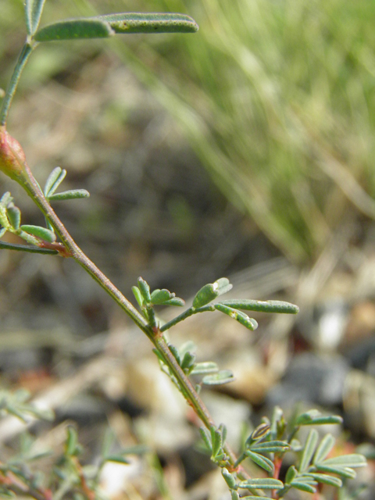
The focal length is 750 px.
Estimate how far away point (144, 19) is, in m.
0.084
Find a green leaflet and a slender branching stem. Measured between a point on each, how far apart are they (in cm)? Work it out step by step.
Green leaflet: at (149, 23), depth: about 8.3 cm
Slender branching stem: at (123, 304), depth: about 8.9 cm
Offset in the image plane: about 3.2 cm
Depth offset = 8.9 - 8.3 = 0.6 cm
Distance = sqrt(offset in the image plane^2 + depth offset^2) = sqrt(3.2^2 + 0.6^2) = 3.3 cm
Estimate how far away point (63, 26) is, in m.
0.077
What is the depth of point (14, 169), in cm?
8.1
